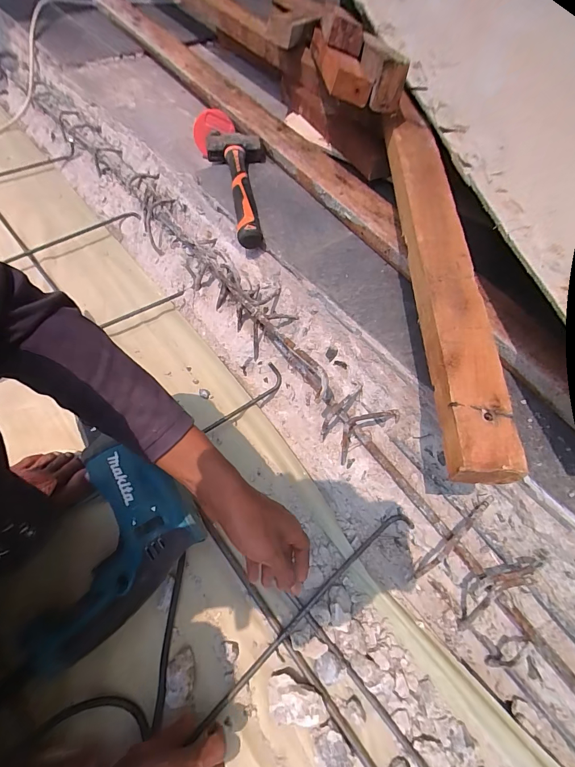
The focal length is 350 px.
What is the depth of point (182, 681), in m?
0.36
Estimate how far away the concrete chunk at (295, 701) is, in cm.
36.5
